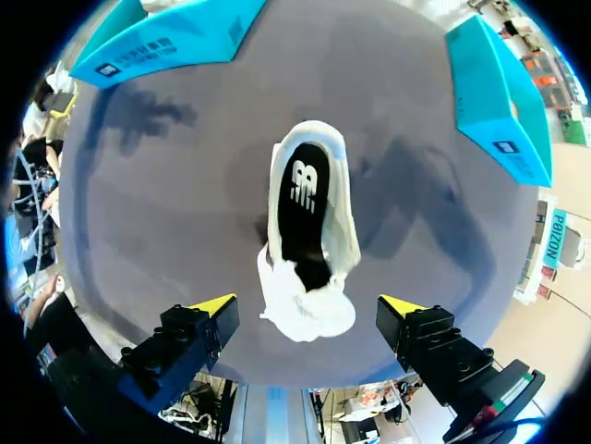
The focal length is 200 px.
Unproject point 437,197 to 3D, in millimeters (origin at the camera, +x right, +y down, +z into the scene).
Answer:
(224, -52, 283)

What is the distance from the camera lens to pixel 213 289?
278mm

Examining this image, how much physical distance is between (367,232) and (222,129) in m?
0.26

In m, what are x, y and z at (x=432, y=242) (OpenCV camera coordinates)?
(0.225, 0.028, 0.302)

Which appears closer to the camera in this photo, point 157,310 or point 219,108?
point 219,108

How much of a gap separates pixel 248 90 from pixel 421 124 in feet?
0.91

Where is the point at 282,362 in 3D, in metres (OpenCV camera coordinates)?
(-0.055, 0.276, 0.327)

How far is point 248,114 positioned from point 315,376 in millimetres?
517

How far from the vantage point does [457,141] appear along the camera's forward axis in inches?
10.35

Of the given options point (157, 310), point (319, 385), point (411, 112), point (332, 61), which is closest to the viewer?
point (332, 61)

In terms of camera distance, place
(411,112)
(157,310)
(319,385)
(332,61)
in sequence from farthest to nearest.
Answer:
(319,385), (157,310), (411,112), (332,61)

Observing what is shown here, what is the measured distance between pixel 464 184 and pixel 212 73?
487 mm

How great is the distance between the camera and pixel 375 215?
0.28 metres

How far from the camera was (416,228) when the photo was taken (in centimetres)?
29.1

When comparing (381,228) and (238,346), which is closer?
(381,228)

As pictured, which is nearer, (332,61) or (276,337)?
(332,61)

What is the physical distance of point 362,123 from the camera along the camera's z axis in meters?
0.24

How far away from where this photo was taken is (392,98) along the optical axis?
238 mm

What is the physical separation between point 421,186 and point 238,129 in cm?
29.2

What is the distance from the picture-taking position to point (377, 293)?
0.31 meters

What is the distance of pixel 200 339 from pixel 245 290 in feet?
0.78

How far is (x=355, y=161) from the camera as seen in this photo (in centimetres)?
25.7

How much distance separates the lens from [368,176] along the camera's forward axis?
0.866 ft
